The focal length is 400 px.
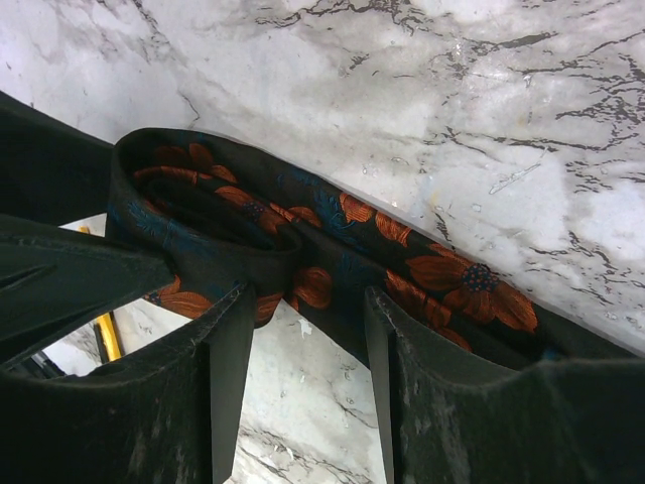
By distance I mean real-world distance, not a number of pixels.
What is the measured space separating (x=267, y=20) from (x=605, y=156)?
0.124 m

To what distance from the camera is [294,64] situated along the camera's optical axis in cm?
14.8

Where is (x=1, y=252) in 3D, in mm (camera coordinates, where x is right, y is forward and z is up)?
(-93, 112, -2)

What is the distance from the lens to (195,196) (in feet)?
0.533

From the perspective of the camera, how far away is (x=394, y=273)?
141 millimetres

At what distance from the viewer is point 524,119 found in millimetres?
114

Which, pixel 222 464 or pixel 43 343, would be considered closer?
pixel 222 464

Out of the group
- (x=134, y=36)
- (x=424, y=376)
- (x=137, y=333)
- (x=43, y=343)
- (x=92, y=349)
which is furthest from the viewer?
(x=92, y=349)

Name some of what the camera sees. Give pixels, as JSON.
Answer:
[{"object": "tie", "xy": [423, 272]}]

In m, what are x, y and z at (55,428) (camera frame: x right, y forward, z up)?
(-0.031, 0.045, -0.021)

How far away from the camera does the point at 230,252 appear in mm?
139

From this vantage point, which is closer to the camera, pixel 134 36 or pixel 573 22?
pixel 573 22

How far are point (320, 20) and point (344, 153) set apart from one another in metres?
0.047

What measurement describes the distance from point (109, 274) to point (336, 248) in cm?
7.9

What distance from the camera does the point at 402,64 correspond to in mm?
128

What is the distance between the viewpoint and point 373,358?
12.8 cm

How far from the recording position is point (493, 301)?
126mm

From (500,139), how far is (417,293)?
2.19 inches
